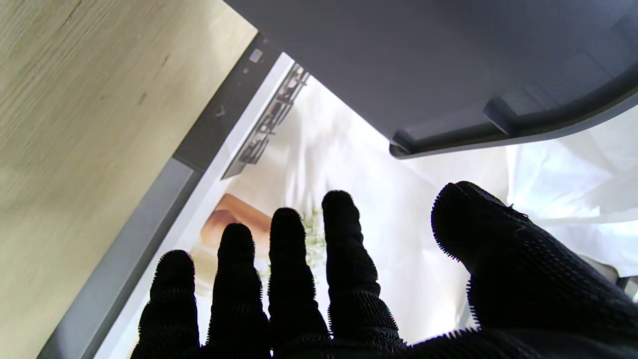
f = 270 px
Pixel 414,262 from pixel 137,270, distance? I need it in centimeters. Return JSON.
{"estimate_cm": 54.2}

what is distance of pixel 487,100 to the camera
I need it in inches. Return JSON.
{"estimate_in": 5.1}

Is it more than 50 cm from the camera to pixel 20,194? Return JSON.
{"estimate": false}

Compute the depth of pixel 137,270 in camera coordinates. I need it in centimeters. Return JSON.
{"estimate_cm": 51.5}

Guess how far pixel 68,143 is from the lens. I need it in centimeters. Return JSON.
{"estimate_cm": 24.0}

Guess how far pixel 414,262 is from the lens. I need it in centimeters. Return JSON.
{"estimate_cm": 55.2}

